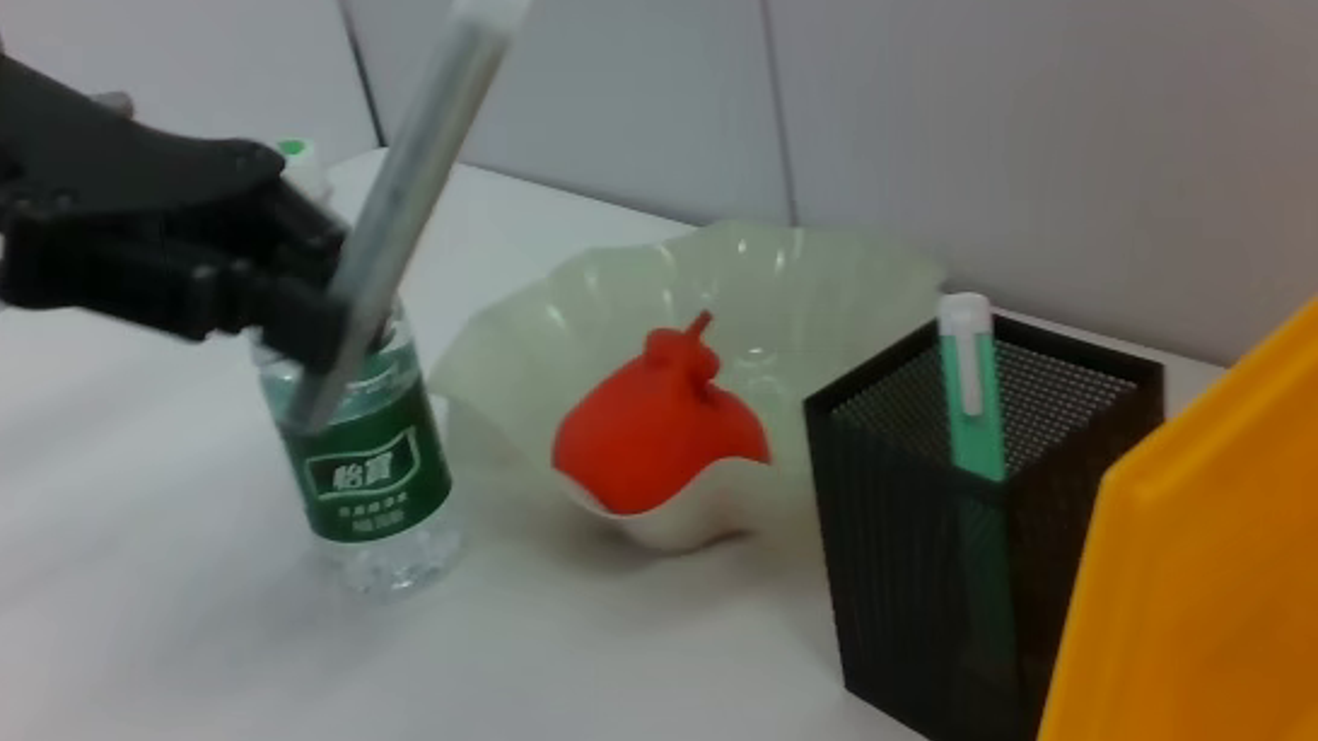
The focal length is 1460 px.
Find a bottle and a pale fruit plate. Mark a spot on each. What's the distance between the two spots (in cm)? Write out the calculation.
Bottle: pixel (370, 474), depth ~ 54.5 cm
Pale fruit plate: pixel (805, 302), depth ~ 65.1 cm
Difference across the image ~ 19.1 cm
Depth difference = 65.1 - 54.5 = 10.6 cm
Distance = sqrt(difference across the image**2 + depth difference**2) = sqrt(19.1**2 + 10.6**2) = 21.8 cm
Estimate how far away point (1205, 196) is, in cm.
57.9
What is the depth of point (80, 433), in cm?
75.5
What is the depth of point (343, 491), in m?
0.548
